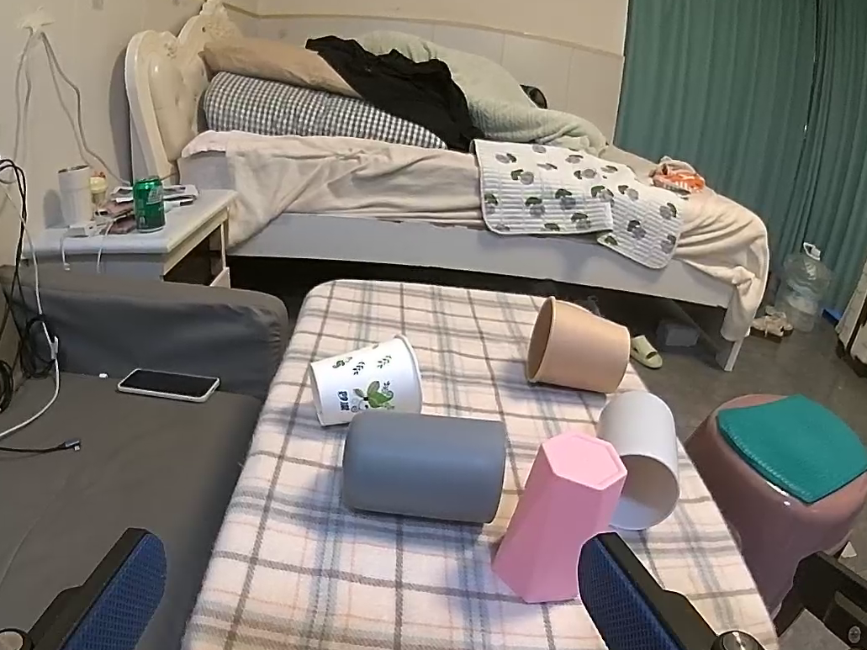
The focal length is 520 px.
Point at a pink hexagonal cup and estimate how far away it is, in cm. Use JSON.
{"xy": [573, 488], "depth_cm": 25.8}
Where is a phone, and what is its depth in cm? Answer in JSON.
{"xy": [144, 381], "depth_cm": 81.2}
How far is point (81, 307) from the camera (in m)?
0.786
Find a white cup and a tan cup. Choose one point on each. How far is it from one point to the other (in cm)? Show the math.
White cup: at (377, 377), depth ~ 41.1 cm
Tan cup: at (583, 351), depth ~ 46.8 cm
Offset across the image ~ 20.1 cm
Depth offset = 46.8 - 41.1 = 5.7 cm
Total distance = sqrt(offset across the image**2 + depth offset**2) = sqrt(20.1**2 + 5.7**2) = 20.9 cm
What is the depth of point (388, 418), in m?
0.341
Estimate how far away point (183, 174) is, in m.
1.422
